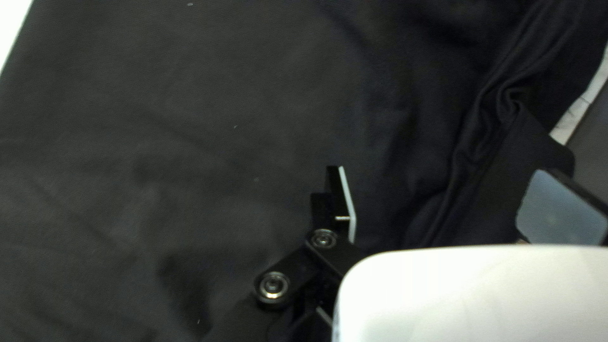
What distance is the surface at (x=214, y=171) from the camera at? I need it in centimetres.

22.4 centimetres

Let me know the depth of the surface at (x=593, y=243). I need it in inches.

4.4 inches

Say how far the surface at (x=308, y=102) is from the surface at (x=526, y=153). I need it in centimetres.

15.4 centimetres

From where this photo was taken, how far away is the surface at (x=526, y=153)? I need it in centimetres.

22.8 centimetres

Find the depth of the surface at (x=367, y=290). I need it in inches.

2.8 inches

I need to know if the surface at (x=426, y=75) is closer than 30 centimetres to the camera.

yes

